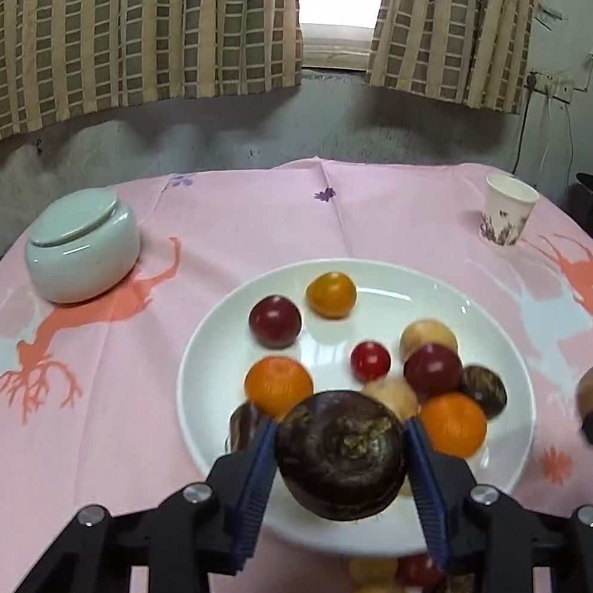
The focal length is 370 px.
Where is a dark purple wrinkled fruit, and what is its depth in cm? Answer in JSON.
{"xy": [339, 455], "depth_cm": 10.1}
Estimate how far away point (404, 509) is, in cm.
20.6
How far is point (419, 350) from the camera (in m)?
0.244
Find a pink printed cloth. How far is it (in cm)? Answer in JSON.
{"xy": [111, 430], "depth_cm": 22.3}
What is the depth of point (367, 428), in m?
0.107
